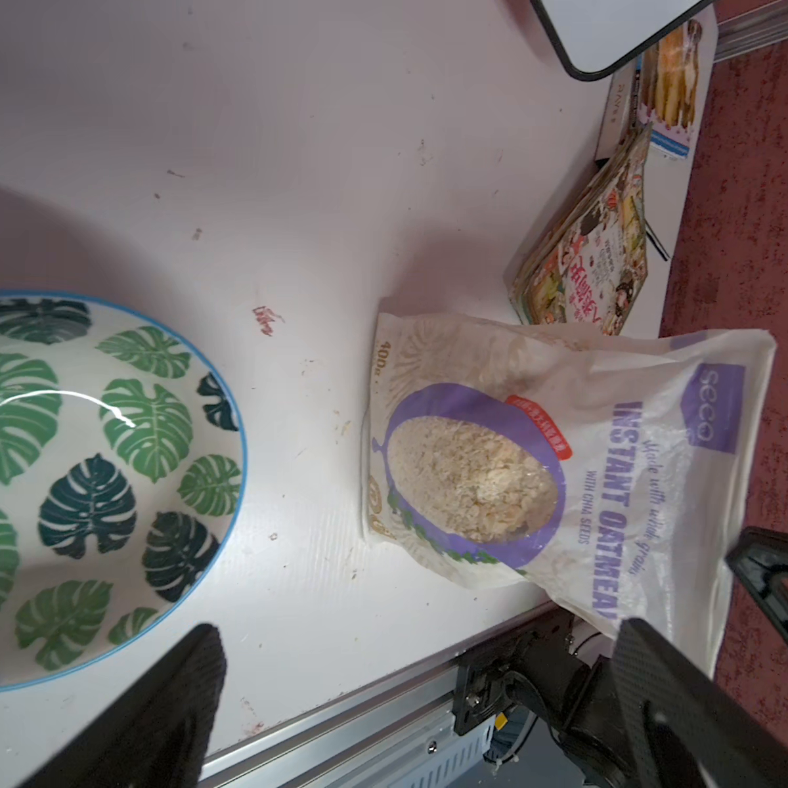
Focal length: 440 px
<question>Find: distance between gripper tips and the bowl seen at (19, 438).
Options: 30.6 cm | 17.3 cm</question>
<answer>17.3 cm</answer>
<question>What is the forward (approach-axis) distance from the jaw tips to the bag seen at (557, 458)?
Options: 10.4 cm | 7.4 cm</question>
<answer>10.4 cm</answer>
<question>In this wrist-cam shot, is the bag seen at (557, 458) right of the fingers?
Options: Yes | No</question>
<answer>Yes</answer>
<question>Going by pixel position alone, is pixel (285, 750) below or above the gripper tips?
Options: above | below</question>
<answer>below</answer>
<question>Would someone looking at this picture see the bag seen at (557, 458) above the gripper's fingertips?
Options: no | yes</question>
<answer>yes</answer>
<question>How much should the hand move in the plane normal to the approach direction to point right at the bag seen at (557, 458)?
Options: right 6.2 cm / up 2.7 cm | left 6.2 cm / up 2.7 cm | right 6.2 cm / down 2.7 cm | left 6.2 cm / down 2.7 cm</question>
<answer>right 6.2 cm / down 2.7 cm</answer>
